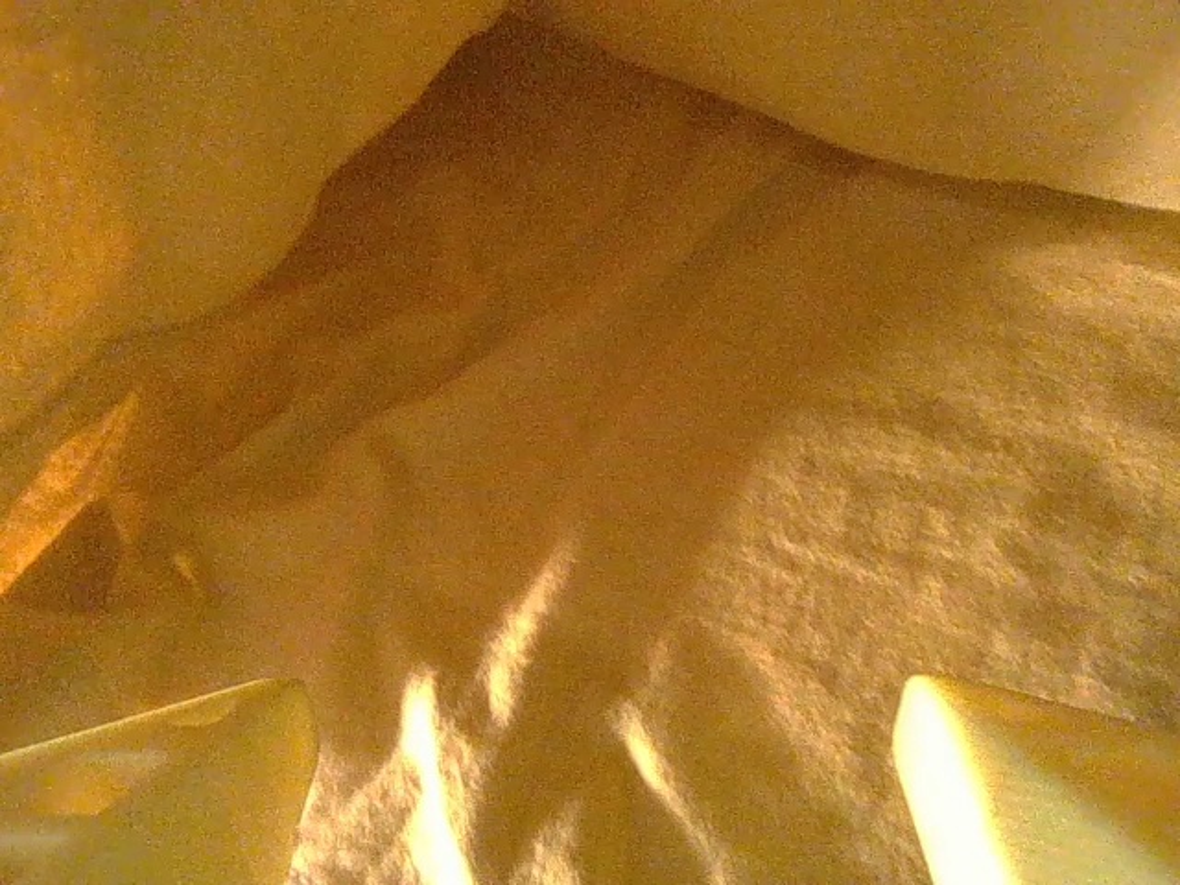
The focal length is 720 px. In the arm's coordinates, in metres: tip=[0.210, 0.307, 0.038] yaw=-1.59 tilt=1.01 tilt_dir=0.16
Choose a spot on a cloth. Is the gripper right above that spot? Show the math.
Cloth: pixel (646, 424)
Where the gripper would land: (648, 746)
Gap right in the image ≈ 0.002 m
Gap up in the image ≈ 0.059 m
Image right, in the arm's axes = (cos(yaw), sin(yaw)) = (cos(-1.59), sin(-1.59)) = (-0.019, -1.000)
Image up, in the arm's axes = (-sin(yaw), cos(yaw)) = (1.000, -0.019)
Move = gap right × image right + gap up × image up = 0.002 × (-0.019, -1.000) + 0.059 × (1.000, -0.019) = (0.059, -0.003) m
Target = tip + move = (0.210, 0.307) + (0.059, -0.003) = (0.269, 0.304) m
Length of the move = √(0.059² + (-0.003)²) = 0.059 m
Lined up (within 0.02 m)? 0.059 ≥ 0.02, so no
